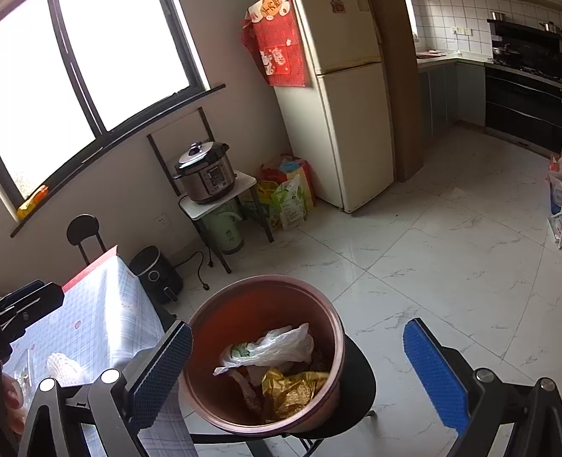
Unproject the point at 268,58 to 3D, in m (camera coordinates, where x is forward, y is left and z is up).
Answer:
(1.270, 0.085, 0.972)

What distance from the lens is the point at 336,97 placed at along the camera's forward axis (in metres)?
1.153

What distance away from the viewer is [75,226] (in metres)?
0.945

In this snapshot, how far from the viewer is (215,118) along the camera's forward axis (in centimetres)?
147.2

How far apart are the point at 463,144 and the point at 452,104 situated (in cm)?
55.1

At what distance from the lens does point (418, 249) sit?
4.013ft

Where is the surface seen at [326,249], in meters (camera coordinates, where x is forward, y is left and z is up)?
(1.422, -0.252, -0.114)

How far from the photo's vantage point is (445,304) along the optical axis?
946mm

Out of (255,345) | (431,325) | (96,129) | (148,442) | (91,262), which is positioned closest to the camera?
(148,442)

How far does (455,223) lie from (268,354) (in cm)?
138.2

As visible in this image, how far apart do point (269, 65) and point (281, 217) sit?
0.913m

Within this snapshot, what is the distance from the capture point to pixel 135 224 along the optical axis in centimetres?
143.3

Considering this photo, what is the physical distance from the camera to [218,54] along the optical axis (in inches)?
50.92

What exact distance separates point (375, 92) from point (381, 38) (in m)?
0.351

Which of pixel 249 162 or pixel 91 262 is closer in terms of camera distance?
pixel 91 262

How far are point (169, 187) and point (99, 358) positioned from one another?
1293 millimetres

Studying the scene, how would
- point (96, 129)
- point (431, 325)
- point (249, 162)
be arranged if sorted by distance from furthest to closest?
point (249, 162) → point (96, 129) → point (431, 325)

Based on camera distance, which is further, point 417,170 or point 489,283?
point 417,170

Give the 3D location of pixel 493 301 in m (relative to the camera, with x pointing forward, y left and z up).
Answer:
(0.857, -0.953, -0.311)

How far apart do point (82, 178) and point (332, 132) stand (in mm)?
1375

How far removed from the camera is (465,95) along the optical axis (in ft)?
6.346

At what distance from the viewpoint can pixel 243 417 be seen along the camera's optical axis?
1.167ft

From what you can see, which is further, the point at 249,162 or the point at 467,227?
the point at 249,162
